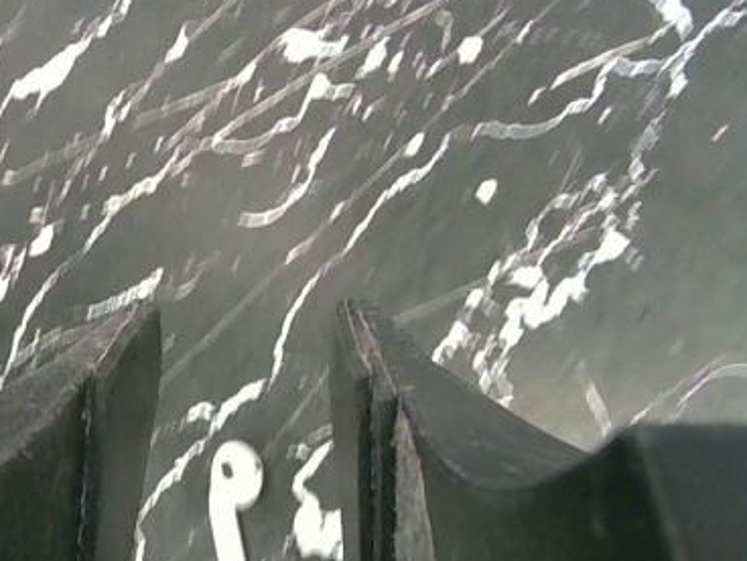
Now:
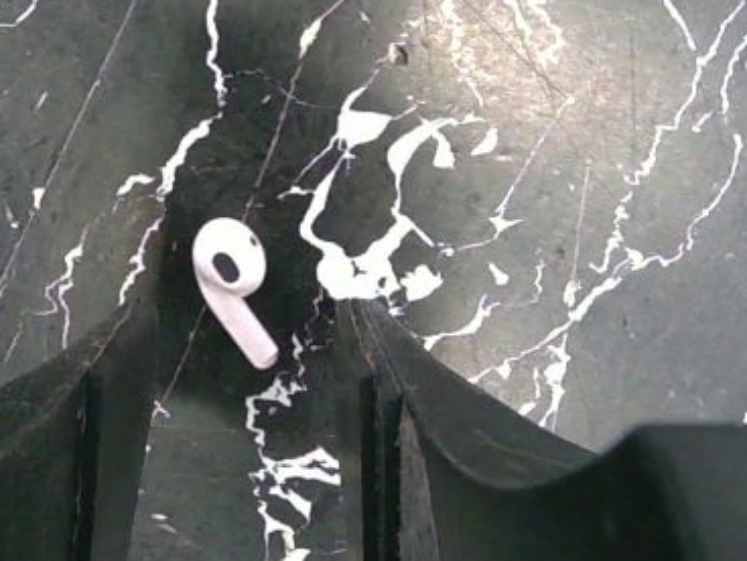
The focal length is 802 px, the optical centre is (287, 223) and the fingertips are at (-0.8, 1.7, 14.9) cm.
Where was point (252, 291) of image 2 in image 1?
[244, 508]
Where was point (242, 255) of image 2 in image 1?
[244, 470]
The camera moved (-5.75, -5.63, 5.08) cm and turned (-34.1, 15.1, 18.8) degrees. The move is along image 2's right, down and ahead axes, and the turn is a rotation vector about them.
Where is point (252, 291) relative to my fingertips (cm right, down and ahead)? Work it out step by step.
Same point in image 1: (244, 508)
Lens distortion: small
With the camera's turn undone = (244, 508) rotated by (34.1, -15.1, -18.8) degrees = (43, 58)
Parallax in y = 58 − 291 = -233 px
Pixels from centre = 58 − 223 = -165 px
Depth = (focal length × move down − pixels from centre × move ahead) ÷ parallax = (802 × (-5.63) − (-165) × 5.08) ÷ (-233) = (-4515.26 − (-838.2)) ÷ (-233) = -3677.06 ÷ (-233) = 15.8 cm
Right of the camera = (x − centre x) × depth ÷ focal length = (252 − 287) × 15.8 ÷ 802 = -0.7 cm
Down from the camera = (y − centre y) × depth ÷ focal length = (291 − 223) × 15.8 ÷ 802 = 1.3 cm
Offset = (right, down, depth) − fingertips = (-0.7, 1.3, 15.8) − (-0.8, 1.7, 14.9) = (0.1, -0.4, 0.9) cm
Is that point where the fingertips would close? maybe
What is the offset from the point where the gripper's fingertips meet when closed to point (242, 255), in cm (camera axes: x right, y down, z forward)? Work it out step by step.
Same point in image 1: (244, 470)
Lens distortion: small
With the camera's turn undone = (244, 470) rotated by (34.1, -15.1, -18.8) degrees = (27, 22)
Parallax in y = 22 − 255 = -233 px
Pixels from centre = 22 − 223 = -201 px
Depth = (focal length × move down − pixels from centre × move ahead) ÷ parallax = (802 × (-5.63) − (-201) × 5.08) ÷ (-233) = (-4515.26 − (-1021.08)) ÷ (-233) = -3494.18 ÷ (-233) = 15.0 cm
Right of the camera = (x − centre x) × depth ÷ focal length = (242 − 287) × 15.0 ÷ 802 = -0.8 cm
Down from the camera = (y − centre y) × depth ÷ focal length = (255 − 223) × 15.0 ÷ 802 = 0.6 cm
Offset = (right, down, depth) − fingertips = (-0.8, 0.6, 15.0) − (-0.8, 1.7, 14.9) = (0.0, -1.1, 0.1) cm
Is that point where the fingertips would close? maybe
